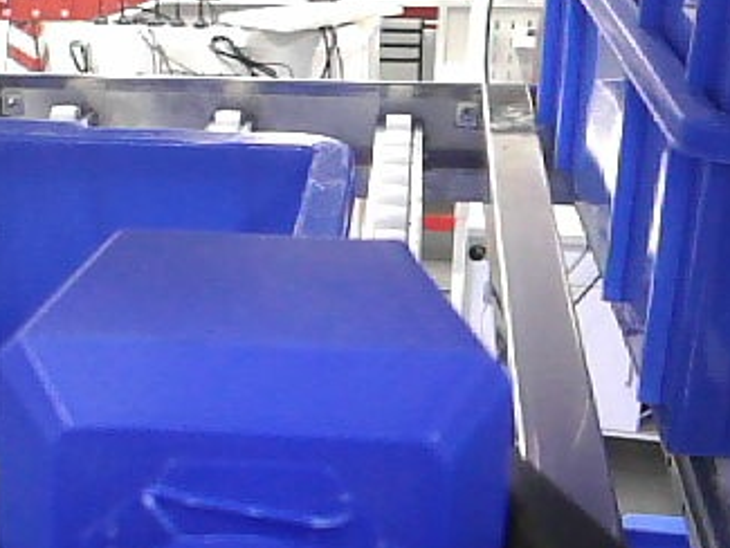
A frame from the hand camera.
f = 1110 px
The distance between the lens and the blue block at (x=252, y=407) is 3.4 inches.
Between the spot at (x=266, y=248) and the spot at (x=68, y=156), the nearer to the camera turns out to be the spot at (x=266, y=248).
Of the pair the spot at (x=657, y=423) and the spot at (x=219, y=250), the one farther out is the spot at (x=657, y=423).
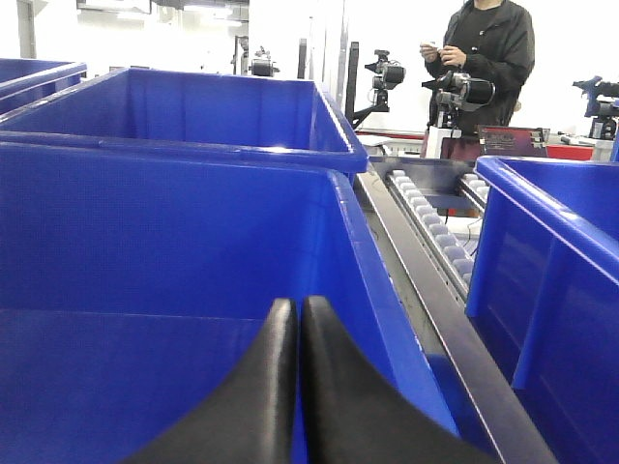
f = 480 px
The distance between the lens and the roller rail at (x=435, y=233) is 29.0 inches.
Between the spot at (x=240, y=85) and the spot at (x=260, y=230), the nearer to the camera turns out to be the spot at (x=260, y=230).
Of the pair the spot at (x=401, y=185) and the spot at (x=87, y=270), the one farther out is the spot at (x=401, y=185).
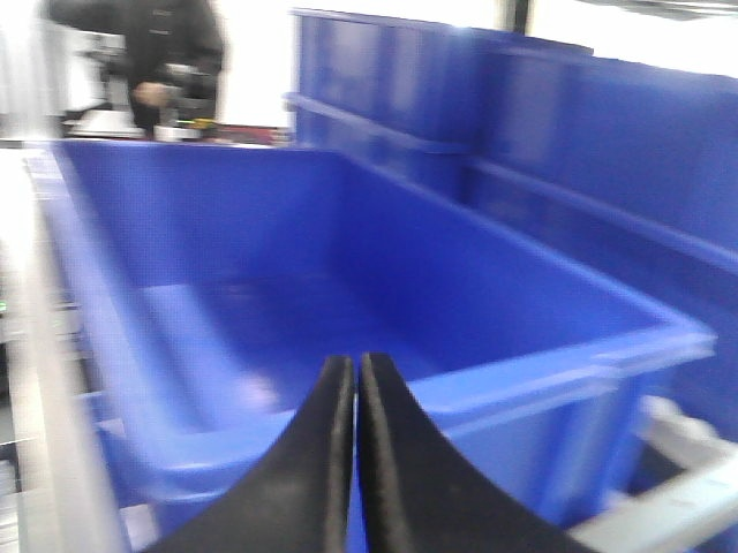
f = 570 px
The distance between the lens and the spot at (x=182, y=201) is 25.8 inches.
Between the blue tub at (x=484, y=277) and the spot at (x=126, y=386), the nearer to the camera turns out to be the spot at (x=126, y=386).
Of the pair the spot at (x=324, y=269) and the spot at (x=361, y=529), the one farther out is the spot at (x=324, y=269).
